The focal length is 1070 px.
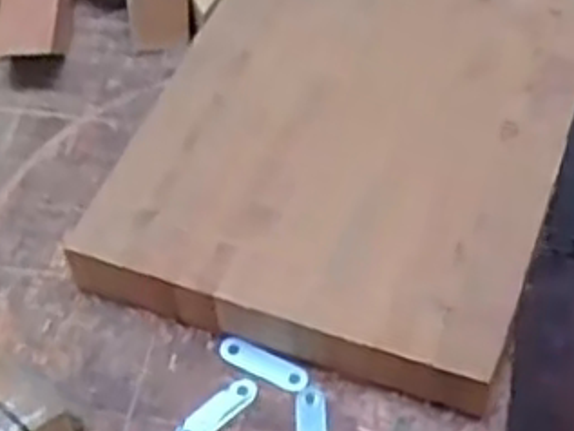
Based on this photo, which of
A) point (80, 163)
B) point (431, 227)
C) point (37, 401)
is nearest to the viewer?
point (37, 401)

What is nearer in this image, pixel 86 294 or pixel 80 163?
pixel 86 294

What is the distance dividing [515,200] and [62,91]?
0.333m

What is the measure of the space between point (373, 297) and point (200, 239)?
110mm

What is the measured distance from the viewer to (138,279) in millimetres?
619

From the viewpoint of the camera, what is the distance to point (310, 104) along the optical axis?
26.84 inches

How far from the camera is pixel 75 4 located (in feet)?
2.679

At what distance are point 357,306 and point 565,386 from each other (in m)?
1.019

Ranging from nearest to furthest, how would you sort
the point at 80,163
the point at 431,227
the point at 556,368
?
1. the point at 431,227
2. the point at 80,163
3. the point at 556,368

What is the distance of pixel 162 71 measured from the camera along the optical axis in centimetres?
77.6

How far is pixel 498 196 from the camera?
63.3 cm

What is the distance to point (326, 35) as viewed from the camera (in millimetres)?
718

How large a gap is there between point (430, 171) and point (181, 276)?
0.163m

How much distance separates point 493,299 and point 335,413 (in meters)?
0.108

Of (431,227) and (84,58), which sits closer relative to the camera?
(431,227)

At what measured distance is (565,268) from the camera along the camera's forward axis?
1.666m

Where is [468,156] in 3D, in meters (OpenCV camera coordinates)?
(0.111, -0.036, 0.650)

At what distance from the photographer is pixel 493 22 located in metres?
0.724

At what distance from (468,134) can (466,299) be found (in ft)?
0.394

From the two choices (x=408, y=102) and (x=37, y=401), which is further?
(x=408, y=102)

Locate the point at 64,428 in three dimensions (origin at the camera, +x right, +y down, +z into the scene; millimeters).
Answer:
(-116, 111, 565)

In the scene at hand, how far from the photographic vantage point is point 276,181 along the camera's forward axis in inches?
25.49

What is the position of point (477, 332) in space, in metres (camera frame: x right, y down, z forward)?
(0.103, 0.063, 0.575)
